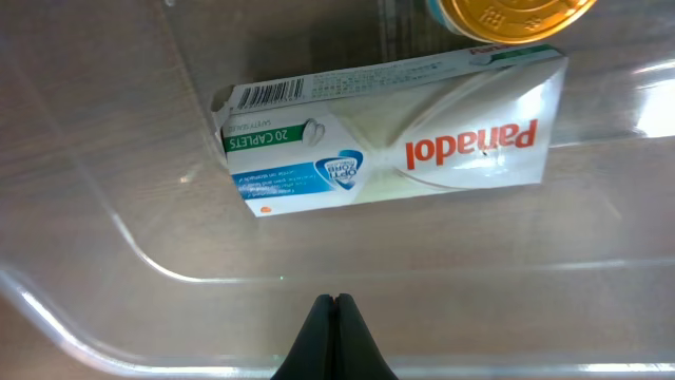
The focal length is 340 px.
the box at pixel (425, 126) width estimate (millimetres): 53
the box at pixel (425, 126) distance from lens (millimetres): 124
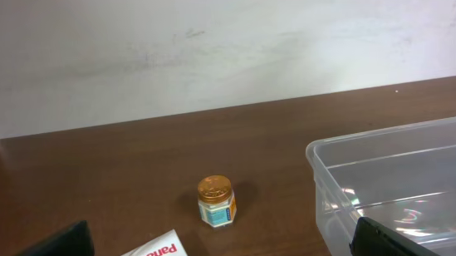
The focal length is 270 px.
the jar at pixel (218, 209) width estimate (millimetres): 43
the jar at pixel (218, 209) distance from lens (millimetres): 308
